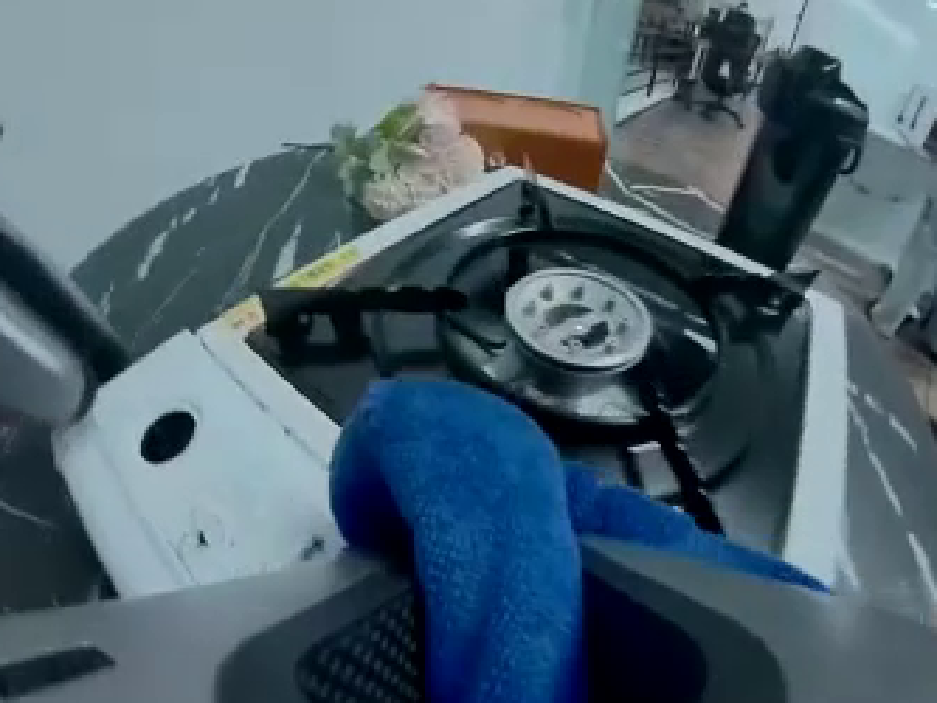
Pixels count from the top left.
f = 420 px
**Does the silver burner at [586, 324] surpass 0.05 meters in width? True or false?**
true

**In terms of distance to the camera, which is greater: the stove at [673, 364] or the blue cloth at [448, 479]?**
the stove

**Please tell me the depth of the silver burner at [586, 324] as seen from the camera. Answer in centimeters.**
18.9 centimeters

